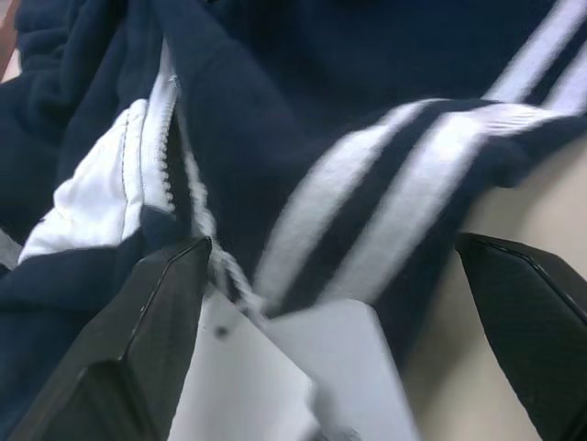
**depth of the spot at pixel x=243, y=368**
3.6 inches

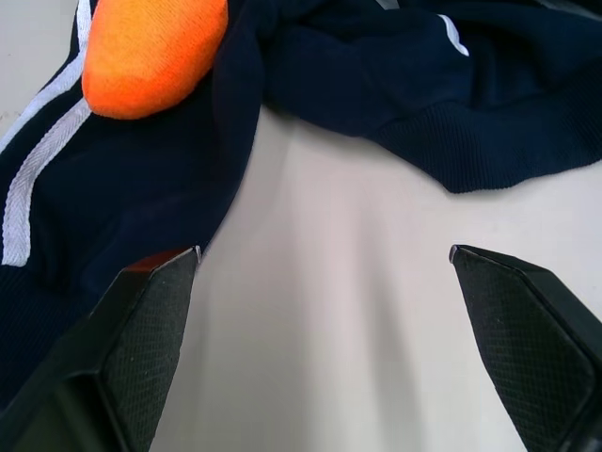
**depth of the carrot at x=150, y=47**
6.6 inches

